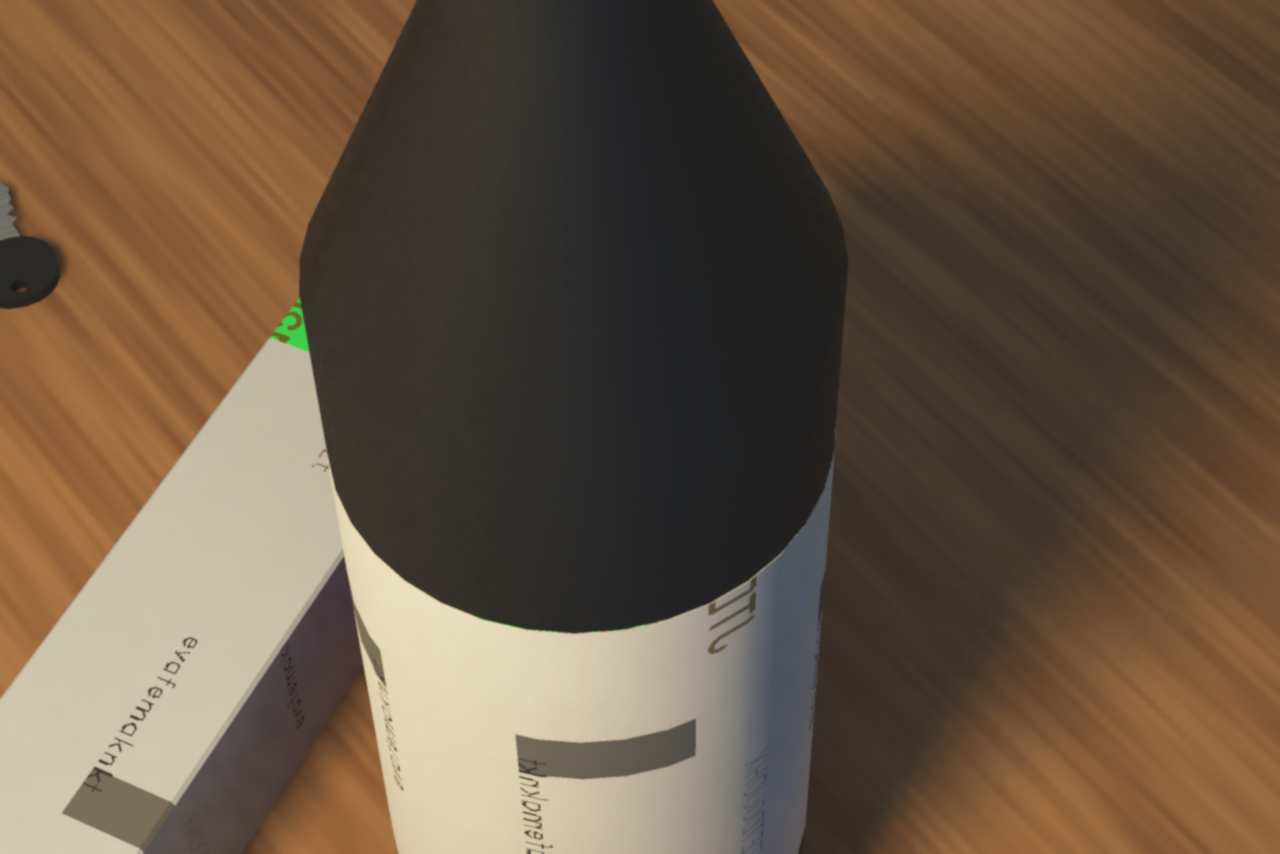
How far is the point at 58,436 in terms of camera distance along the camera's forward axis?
0.573m

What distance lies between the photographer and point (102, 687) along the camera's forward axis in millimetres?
483

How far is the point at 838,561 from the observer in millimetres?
550

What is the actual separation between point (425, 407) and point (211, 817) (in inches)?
7.11

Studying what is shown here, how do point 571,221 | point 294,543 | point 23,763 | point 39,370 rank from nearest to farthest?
point 571,221
point 23,763
point 294,543
point 39,370

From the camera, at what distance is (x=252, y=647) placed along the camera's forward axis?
0.488 m

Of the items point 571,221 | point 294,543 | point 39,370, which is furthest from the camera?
point 39,370

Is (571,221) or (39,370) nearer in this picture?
(571,221)

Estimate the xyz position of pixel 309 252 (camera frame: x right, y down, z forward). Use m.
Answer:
(-0.045, -0.024, 0.350)

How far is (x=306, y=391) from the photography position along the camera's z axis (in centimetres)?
52.7

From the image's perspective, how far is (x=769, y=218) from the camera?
330 mm

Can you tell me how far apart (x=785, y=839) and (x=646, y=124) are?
6.81 inches

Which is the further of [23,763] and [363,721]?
[363,721]

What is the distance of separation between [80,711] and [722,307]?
0.204 meters

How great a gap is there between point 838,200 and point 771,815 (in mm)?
223

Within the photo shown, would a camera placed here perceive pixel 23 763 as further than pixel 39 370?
No

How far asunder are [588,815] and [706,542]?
0.226 feet

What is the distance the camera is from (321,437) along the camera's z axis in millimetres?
520

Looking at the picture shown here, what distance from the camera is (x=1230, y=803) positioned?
20.15 inches

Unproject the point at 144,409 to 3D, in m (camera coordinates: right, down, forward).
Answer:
(-0.112, -0.004, 0.578)

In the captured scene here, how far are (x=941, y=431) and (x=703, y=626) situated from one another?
21.5cm

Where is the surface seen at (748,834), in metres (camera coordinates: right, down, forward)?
(0.018, 0.068, 0.425)

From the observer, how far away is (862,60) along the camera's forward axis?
2.115 ft
